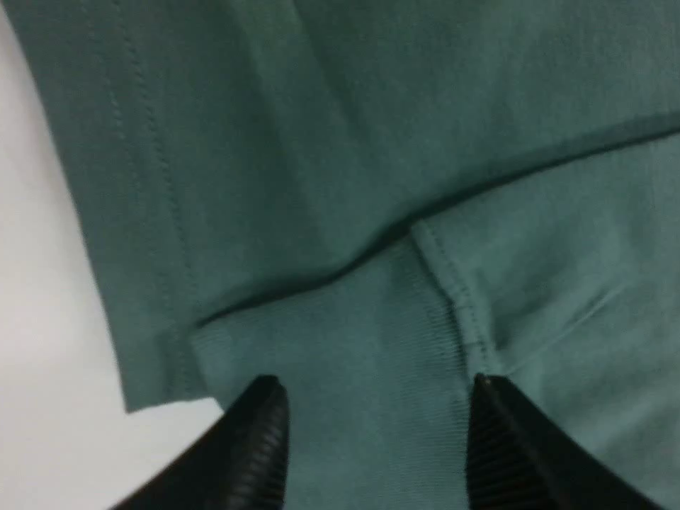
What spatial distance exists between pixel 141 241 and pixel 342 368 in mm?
50

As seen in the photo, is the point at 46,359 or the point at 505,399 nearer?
the point at 505,399

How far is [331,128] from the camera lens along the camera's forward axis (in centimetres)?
12.6

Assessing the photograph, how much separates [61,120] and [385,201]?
0.221 ft

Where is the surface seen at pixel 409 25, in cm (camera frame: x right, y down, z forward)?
(1.3, -4.2, 11.8)

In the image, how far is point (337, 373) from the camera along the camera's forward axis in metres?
0.137

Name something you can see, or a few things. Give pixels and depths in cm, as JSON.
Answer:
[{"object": "ribbed cuff", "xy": [352, 339], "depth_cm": 13.4}]

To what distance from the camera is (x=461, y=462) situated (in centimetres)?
14.1

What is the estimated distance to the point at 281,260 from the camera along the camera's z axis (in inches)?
5.32

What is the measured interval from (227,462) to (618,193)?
8.9cm

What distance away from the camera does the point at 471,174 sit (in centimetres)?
12.6

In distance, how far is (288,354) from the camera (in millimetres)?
137

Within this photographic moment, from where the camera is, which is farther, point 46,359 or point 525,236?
point 46,359

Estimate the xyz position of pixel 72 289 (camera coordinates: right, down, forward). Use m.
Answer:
(-0.062, 0.008, 0.153)

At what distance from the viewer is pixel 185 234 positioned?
0.447ft

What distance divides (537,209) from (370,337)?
0.043m

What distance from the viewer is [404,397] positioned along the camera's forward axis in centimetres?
13.7

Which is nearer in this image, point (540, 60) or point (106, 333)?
point (540, 60)
